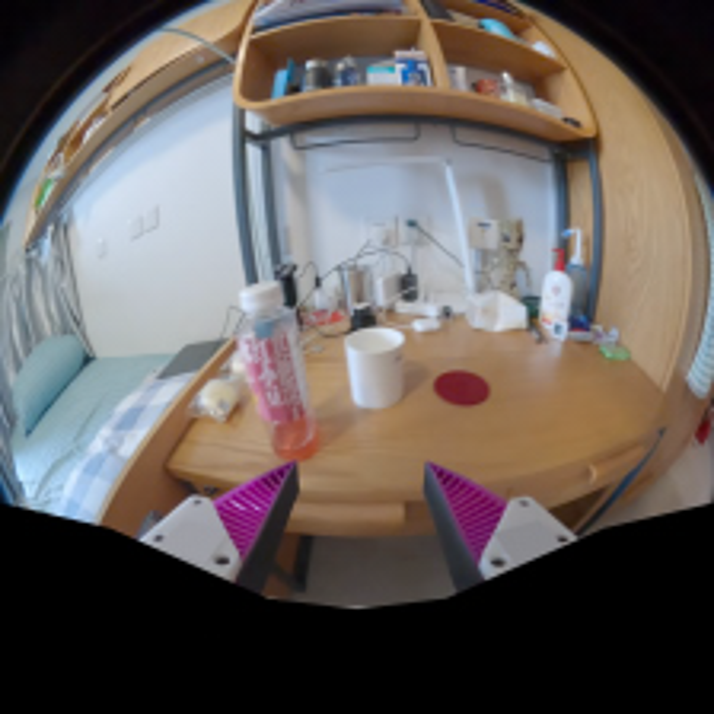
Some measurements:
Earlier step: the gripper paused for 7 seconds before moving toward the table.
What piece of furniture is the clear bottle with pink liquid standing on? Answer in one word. Desk
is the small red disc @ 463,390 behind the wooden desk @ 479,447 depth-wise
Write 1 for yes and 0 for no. 1
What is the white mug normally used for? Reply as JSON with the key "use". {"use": "holding drinks"}
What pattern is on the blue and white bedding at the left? Checked plaid pattern
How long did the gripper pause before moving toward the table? The gripper paused for 7 seconds.
